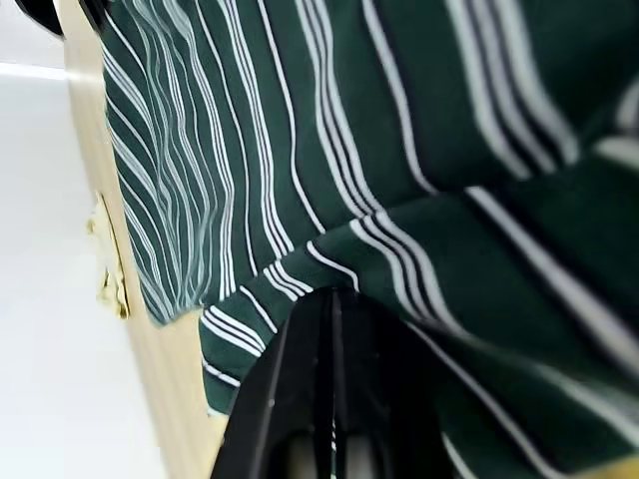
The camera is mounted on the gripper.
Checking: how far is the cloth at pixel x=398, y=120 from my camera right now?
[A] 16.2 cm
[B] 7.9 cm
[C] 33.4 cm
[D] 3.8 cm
[B] 7.9 cm
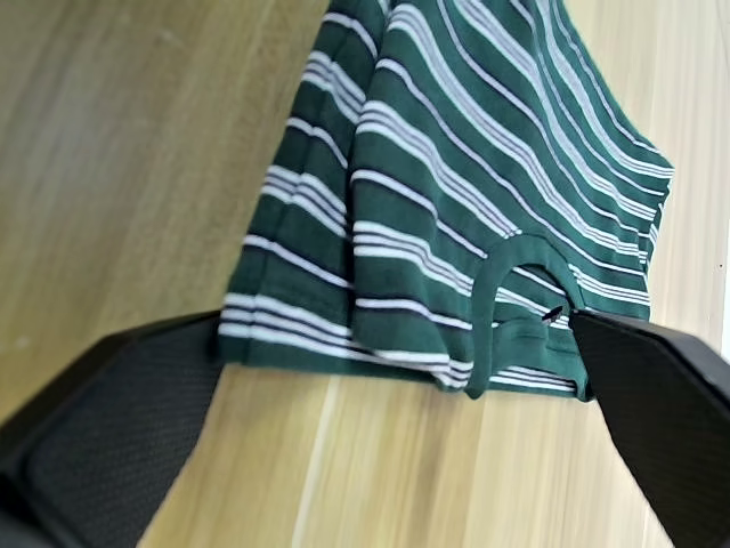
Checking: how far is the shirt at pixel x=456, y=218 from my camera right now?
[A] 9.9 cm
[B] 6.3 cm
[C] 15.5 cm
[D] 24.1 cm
[C] 15.5 cm
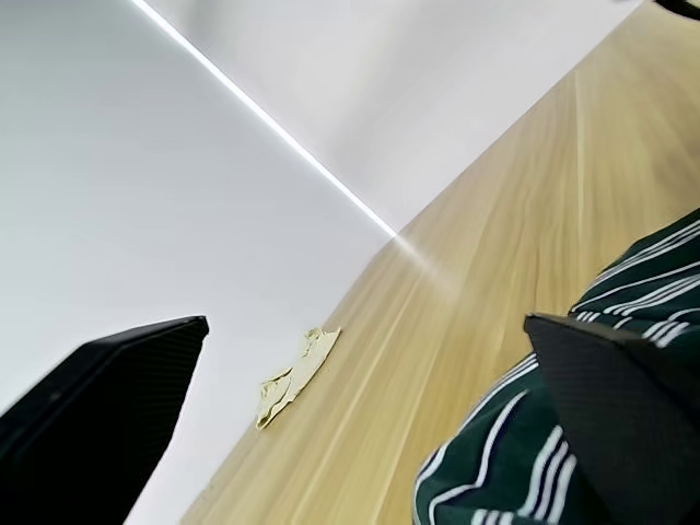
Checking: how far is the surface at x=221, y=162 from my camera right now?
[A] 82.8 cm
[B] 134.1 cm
[A] 82.8 cm
